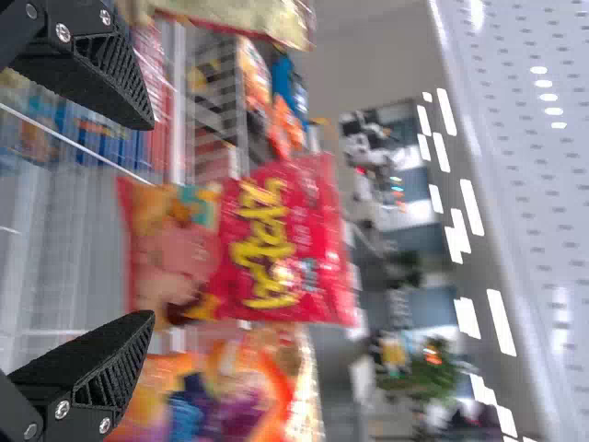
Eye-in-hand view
Please report the distance between the lens and the spot at [354, 67].
Answer:
About 2056 mm.
What's the distance to the spot at [190, 230] from the camera position?
Answer:
About 336 mm.
What's the camera depth reading for the spot at [170, 281]?
Answer:
About 330 mm.
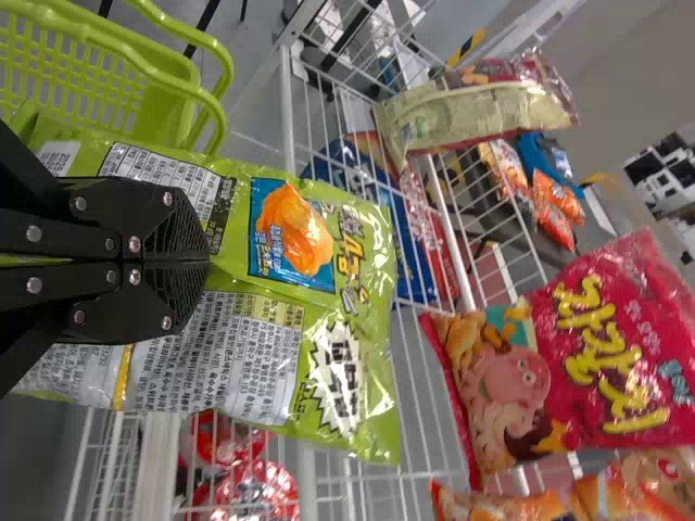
Please report the distance between the lens and the spot at [437, 293].
Answer:
About 537 mm.
What's the distance to the spot at [359, 153] from the camera position?
Answer:
About 600 mm.
What's the camera depth reading for the spot at [621, 380]?
Answer:
About 328 mm.
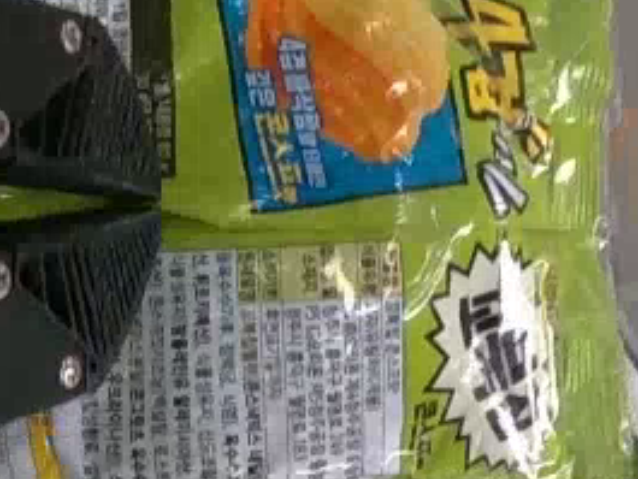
Please report the distance between the lens and the spot at [294, 61].
Answer:
About 158 mm.
What's the distance to the spot at [246, 424] from the camera position?
Answer:
About 168 mm.
What's the camera depth reading for the spot at [367, 468]?
Answer:
About 170 mm.
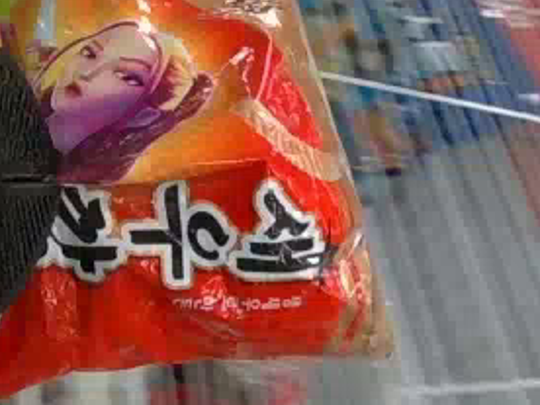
Please report the distance between the lens and the spot at [394, 100].
Answer:
About 541 mm.
What's the distance to the spot at [384, 79] from the camera position?
Answer:
About 550 mm.
What's the camera depth reading for the spot at [413, 51]?
Answer:
About 543 mm.
